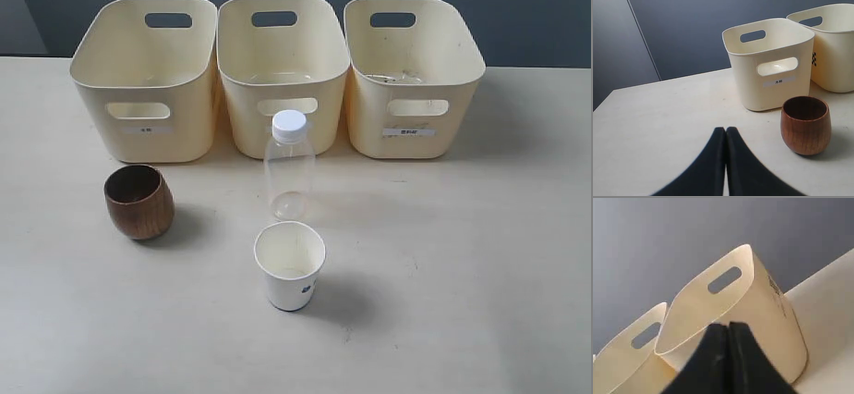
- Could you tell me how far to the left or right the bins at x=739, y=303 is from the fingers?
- right 1.5cm
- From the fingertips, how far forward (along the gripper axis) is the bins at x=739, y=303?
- 27.1cm
